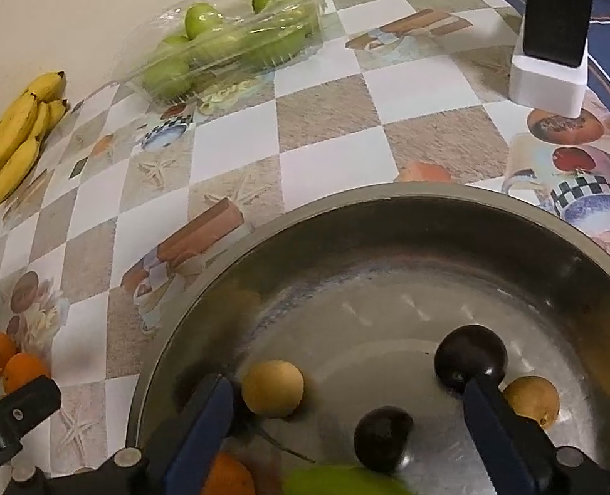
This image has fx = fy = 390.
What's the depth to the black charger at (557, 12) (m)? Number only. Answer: 0.145
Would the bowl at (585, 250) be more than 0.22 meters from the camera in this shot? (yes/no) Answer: No.
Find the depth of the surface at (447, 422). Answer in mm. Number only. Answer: 139
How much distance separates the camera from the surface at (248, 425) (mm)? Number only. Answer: 165
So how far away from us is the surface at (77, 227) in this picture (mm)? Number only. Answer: 287
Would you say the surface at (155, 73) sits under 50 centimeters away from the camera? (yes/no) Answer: Yes.
